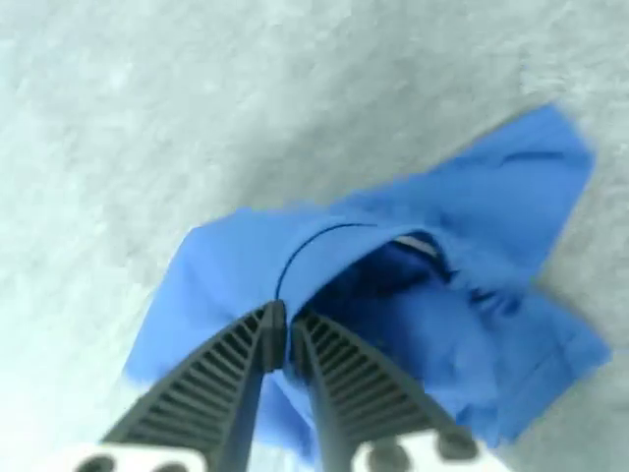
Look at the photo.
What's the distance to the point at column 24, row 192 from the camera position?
11.7 inches
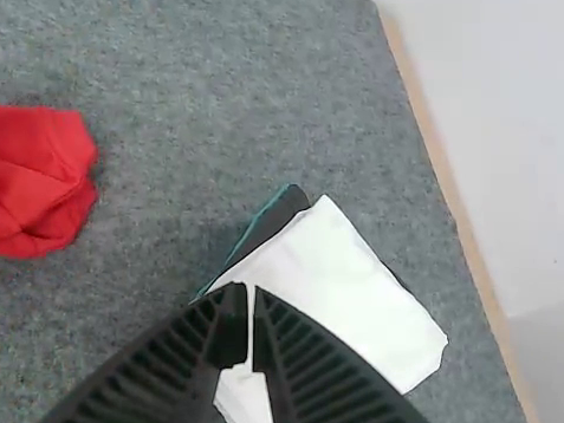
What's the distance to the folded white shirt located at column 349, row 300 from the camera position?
15.0 inches
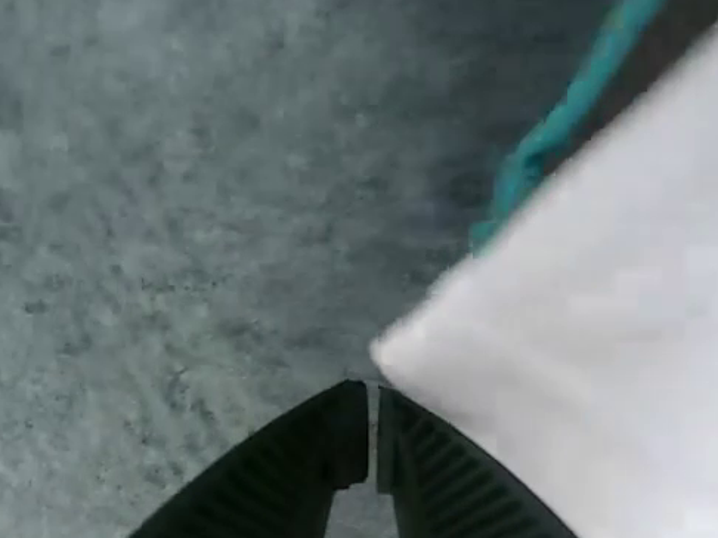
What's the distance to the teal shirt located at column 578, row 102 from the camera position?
5.2 inches
